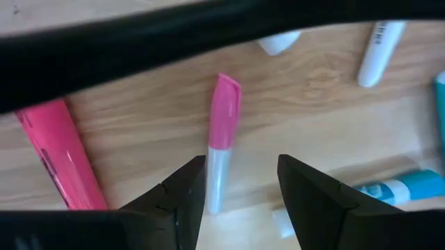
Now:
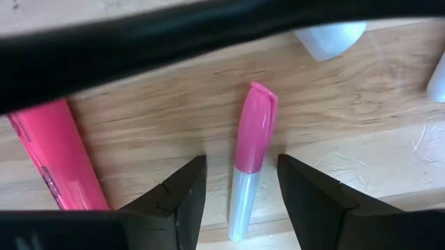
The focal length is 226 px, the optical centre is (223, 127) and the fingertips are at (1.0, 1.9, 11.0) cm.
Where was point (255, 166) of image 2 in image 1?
[226, 144]
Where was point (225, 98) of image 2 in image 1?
[198, 87]
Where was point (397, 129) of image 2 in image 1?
[340, 110]
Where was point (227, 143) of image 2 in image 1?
[201, 126]
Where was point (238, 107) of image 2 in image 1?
[209, 94]
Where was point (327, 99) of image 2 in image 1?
[282, 87]
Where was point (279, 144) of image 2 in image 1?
[246, 125]
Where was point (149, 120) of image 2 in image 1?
[133, 108]
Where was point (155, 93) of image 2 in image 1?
[139, 85]
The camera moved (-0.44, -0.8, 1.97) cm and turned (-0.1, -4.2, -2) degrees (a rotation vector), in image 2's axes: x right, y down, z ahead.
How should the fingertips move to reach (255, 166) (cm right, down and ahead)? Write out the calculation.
Same point in image 1: (226, 144)
Lens distortion: small
Without the rotation = (226, 144) rotated by (0.1, 4.2, 2) degrees = (242, 144)
Shift in y = 144 - 166 = -22 px
Pixels from centre = 144 - 127 = 17 px
Depth = (focal length * move down - pixels from centre * move ahead) / shift = (226 * (-0.8) - 17 * 1.97) / (-22) = (-180.8 - 33.49) / (-22) = -214.29 / (-22) = 9.7 cm
Right of the camera = (x - centre x) * depth / focal length = (255 - 223) * 9.7 / 226 = 1.4 cm
Down from the camera = (y - centre y) * depth / focal length = (166 - 127) * 9.7 / 226 = 1.7 cm
Offset = (right, down, depth) - fingertips = (1.4, 1.7, 9.7) - (1.0, 1.9, 11.0) = (0.4, -0.2, -1.3) cm
Between the fingers? yes
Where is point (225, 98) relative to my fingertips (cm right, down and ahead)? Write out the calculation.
Same point in image 1: (198, 87)
Lens distortion: small, but the point shifts too little to triangulate reliably
Depth ~ 9.2 cm
Right of the camera = (x - centre x) * depth / focal length = (225 - 223) * 9.2 / 226 = 0.1 cm
Down from the camera = (y - centre y) * depth / focal length = (98 - 127) * 9.2 / 226 = -1.2 cm
Offset = (right, down, depth) - fingertips = (0.1, -1.2, 9.2) - (1.0, 1.9, 11.0) = (-0.9, -3.1, -1.8) cm
Between the fingers? no
